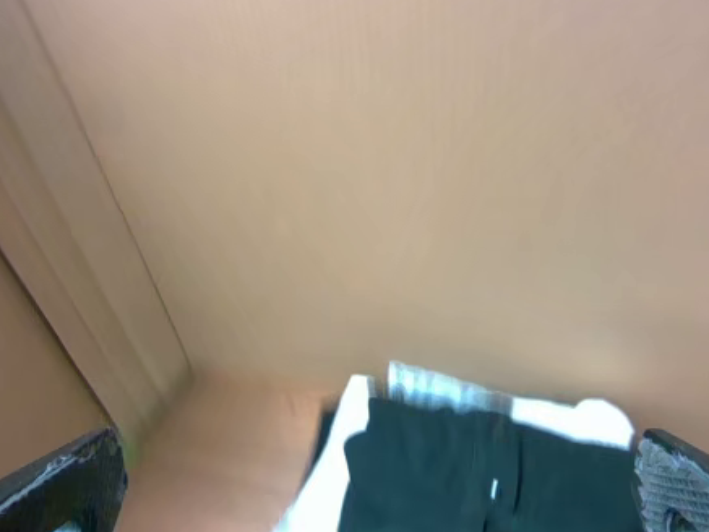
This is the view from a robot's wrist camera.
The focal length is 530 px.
How much farther into the scene does the spot at pixel column 701, row 446 lie than the spot at pixel column 424, row 112?
109 millimetres
What distance is the spot at pixel column 33, row 338 from the camera at?
499 millimetres
Find the depth of the spot at pixel column 646, row 94.
259 millimetres
Which sits further from the lens, the spot at pixel column 218, row 487 or the spot at pixel column 132, row 47?
The spot at pixel column 218, row 487
Distance of the spot at pixel column 226, row 119 from the lens?
384 millimetres
How far are the spot at pixel column 218, row 487 and the spot at pixel column 424, row 112 from each other?
418 millimetres
Work out how far the spot at pixel column 132, row 47 is from the spot at pixel column 701, row 446.
548 millimetres
dist the spot at pixel column 226, row 119 to the spot at pixel column 33, row 338?
291 millimetres
